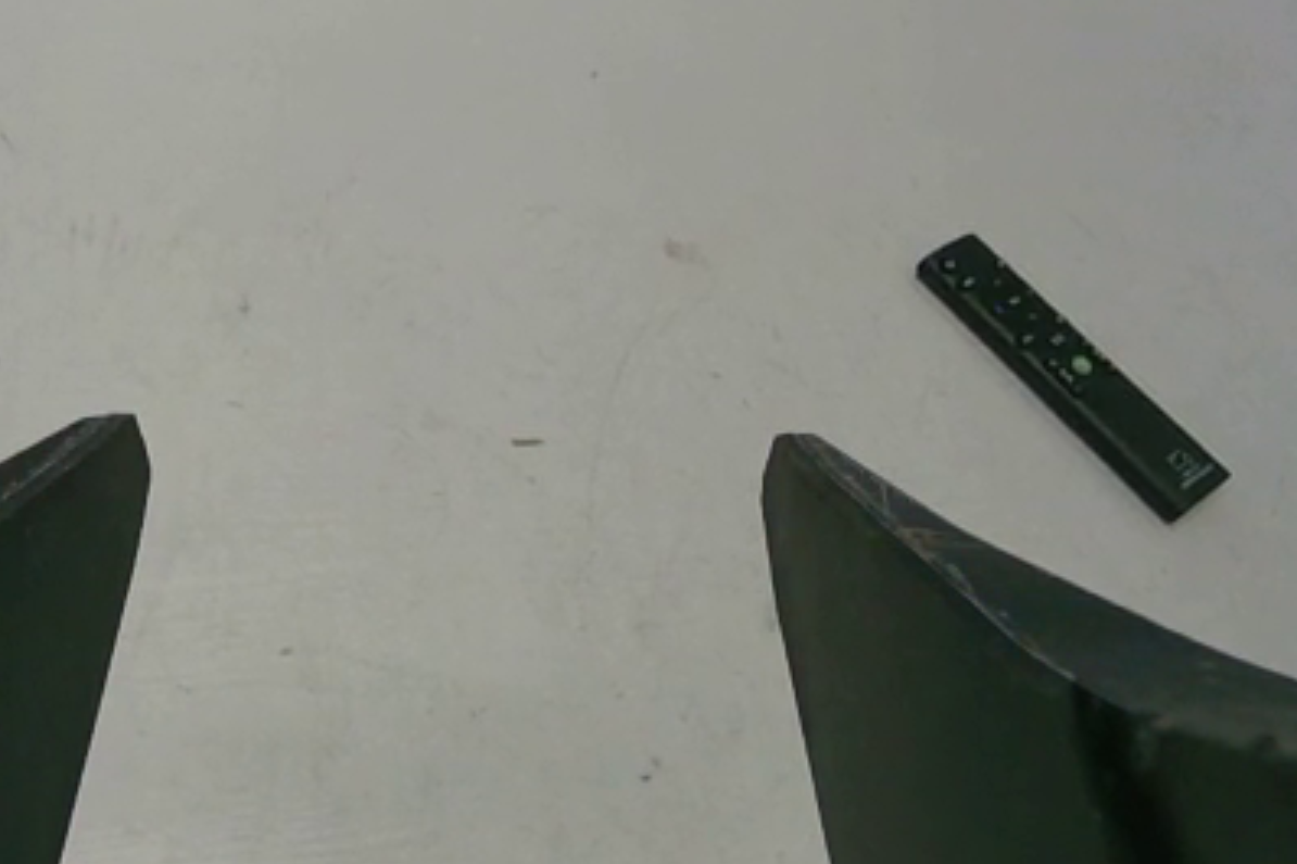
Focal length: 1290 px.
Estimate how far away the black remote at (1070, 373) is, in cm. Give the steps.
Real size ≈ 14.8 cm
Edge pixels: (942, 249), (1202, 501)
Size in the image = √((1202 − 942)² + (501 − 249)²) = 362 px
Depth = focal length × real size / size in the image = 1290 × 14.8 / 362 = 52.7 cm
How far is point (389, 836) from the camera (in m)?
0.394
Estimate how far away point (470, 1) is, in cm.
65.0
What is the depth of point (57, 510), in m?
0.122
